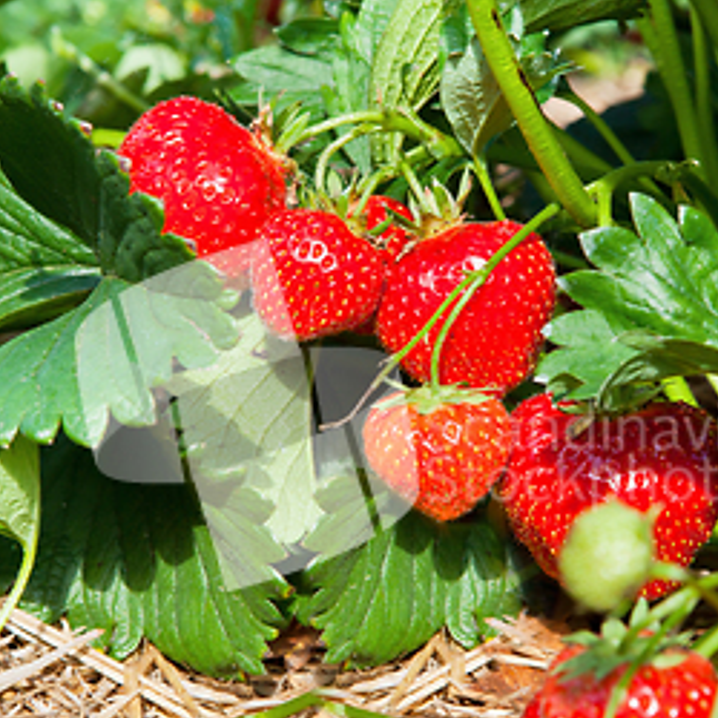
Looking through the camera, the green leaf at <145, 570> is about 32.9 centimeters away.
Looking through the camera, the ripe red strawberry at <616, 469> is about 29.2 centimeters away.
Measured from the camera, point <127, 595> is 33.1 centimeters away.
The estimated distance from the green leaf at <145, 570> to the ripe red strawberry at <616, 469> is 9.7 centimeters.
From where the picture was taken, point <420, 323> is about 30.3 centimeters away.
